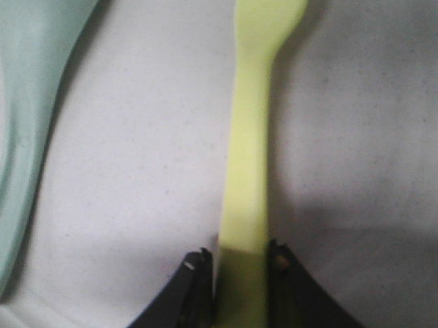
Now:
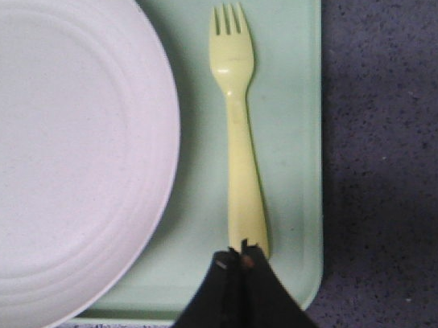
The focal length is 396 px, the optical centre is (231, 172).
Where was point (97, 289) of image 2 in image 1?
out of view
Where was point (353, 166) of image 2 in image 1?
out of view
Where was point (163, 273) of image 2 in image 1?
out of view
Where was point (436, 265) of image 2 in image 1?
out of view
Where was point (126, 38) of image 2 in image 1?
out of view
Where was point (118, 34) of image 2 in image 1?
out of view
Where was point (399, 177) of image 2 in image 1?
out of view
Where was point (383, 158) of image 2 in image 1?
out of view
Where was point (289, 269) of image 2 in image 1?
out of view
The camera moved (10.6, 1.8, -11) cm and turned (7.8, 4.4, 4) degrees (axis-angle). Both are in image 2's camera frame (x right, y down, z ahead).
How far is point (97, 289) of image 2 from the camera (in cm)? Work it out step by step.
Match in image 1: out of view, so can't triangulate
Depth: about 20.5 cm
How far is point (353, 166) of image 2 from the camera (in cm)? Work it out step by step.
Match in image 1: out of view, so can't triangulate
Depth: about 22.9 cm
